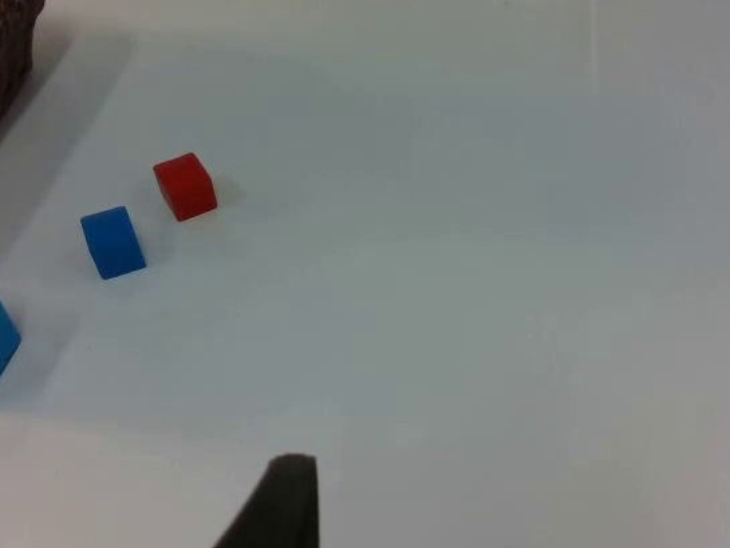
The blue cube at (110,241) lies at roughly 19.4 in from the camera.
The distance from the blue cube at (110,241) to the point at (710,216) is 15.0 in.
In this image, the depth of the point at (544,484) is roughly 16.3 in.
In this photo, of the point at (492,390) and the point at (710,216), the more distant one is the point at (710,216).
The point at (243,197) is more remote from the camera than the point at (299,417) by 4.5 in.
